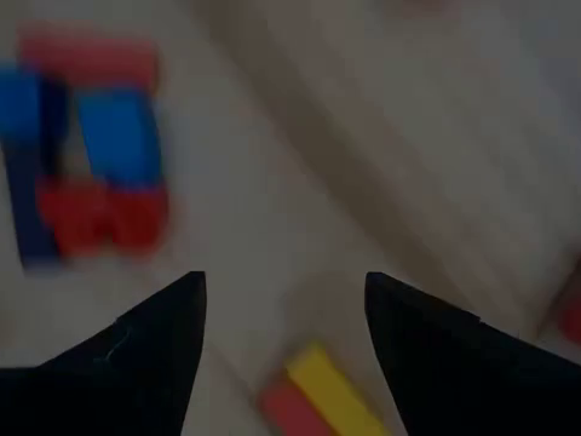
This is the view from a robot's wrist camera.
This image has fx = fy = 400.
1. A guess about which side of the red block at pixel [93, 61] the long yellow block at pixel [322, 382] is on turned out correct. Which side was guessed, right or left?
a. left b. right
b. right
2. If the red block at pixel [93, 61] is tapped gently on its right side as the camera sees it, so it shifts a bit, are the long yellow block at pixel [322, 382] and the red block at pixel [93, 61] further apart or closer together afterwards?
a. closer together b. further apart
b. further apart
